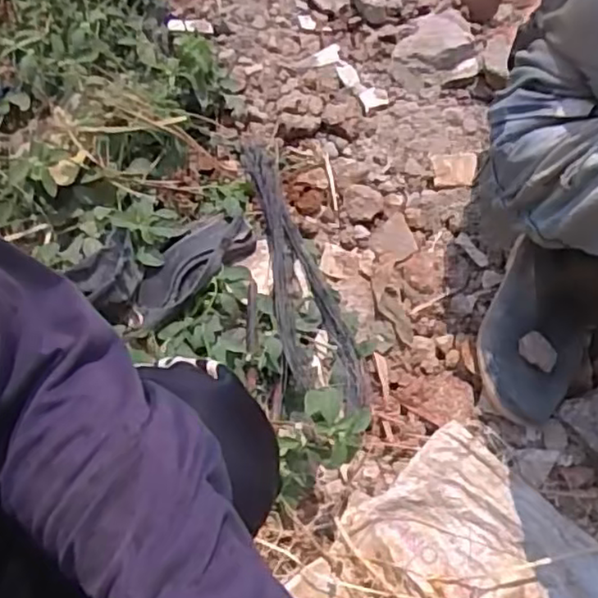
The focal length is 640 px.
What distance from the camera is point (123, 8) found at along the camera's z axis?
1.089 meters

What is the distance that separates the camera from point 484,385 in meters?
0.739

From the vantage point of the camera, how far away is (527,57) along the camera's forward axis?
661 millimetres

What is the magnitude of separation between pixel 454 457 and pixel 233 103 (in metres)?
0.623

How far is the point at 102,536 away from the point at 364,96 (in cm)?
84.9

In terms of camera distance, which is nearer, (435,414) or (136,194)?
(435,414)

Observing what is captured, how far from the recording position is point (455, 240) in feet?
2.803

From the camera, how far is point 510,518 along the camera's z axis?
26.47 inches

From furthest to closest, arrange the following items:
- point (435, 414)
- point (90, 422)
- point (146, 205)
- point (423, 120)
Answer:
1. point (423, 120)
2. point (146, 205)
3. point (435, 414)
4. point (90, 422)

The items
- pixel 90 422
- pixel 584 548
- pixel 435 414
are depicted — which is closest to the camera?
pixel 90 422

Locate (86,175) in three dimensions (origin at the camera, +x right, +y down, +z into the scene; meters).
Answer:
(-0.290, -0.169, 0.879)

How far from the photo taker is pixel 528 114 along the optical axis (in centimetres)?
63.7

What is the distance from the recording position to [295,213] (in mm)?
886

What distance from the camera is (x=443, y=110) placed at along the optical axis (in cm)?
96.6

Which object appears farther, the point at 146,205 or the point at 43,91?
the point at 43,91

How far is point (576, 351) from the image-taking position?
0.740 metres

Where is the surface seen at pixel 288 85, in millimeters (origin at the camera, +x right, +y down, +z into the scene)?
(-17, -334, 1006)

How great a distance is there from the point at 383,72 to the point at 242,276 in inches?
17.51

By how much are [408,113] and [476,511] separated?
58.2 cm

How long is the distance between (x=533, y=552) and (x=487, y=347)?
0.741ft

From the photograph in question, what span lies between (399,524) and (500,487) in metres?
0.113

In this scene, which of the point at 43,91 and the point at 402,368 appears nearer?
the point at 402,368

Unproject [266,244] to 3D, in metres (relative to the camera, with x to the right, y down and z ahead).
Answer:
(-0.044, -0.072, 0.857)
